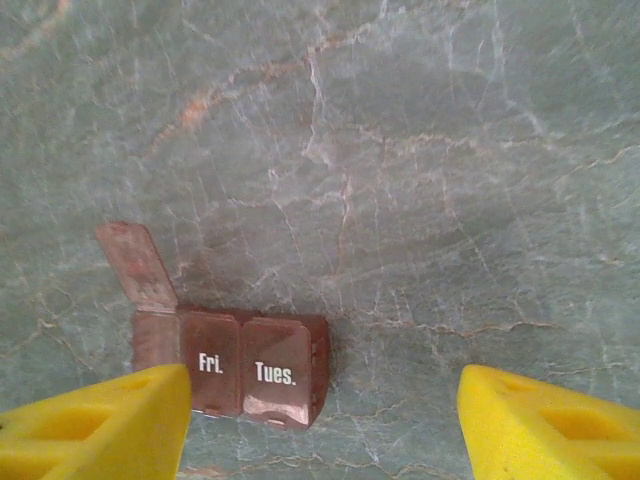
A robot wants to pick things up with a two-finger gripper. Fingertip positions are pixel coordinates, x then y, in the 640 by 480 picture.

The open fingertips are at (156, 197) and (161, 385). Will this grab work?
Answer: Yes

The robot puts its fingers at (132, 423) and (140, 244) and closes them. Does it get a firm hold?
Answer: No

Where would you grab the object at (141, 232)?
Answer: [[224, 430], [240, 270]]

